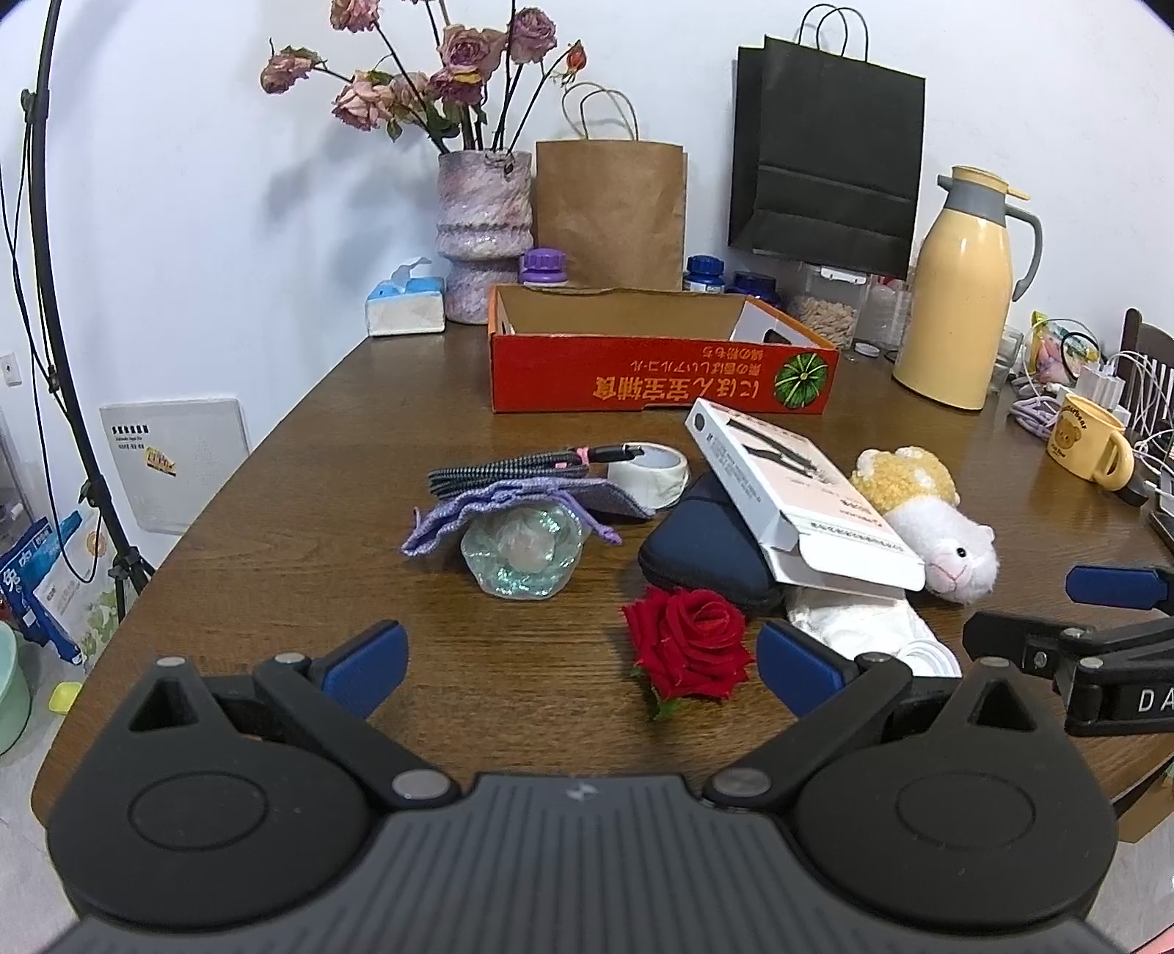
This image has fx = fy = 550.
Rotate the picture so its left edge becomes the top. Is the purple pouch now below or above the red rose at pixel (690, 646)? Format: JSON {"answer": "above"}
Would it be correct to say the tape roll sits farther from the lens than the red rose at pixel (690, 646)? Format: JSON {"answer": "yes"}
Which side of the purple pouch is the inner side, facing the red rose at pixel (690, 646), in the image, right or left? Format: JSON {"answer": "right"}
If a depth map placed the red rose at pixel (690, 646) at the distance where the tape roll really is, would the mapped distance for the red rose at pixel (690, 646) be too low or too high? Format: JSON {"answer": "too high"}
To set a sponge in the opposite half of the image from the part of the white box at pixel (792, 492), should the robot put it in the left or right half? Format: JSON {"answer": "left"}
